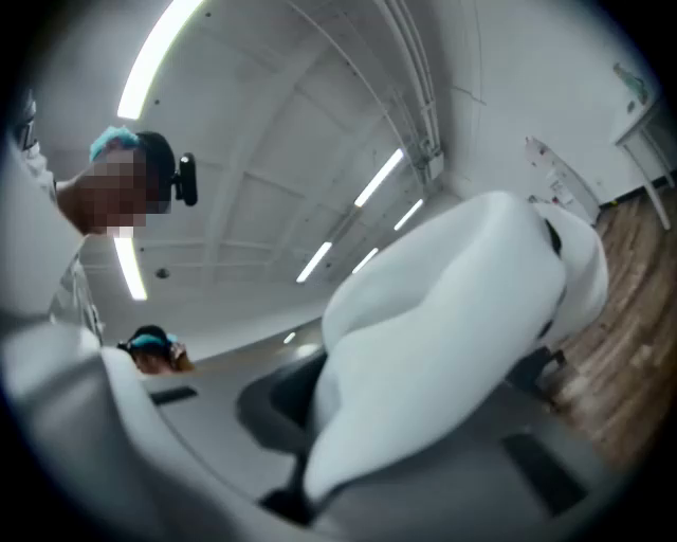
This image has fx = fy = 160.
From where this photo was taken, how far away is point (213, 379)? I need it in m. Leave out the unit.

4.73

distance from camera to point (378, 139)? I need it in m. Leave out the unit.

2.78

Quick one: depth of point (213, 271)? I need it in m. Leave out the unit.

3.14

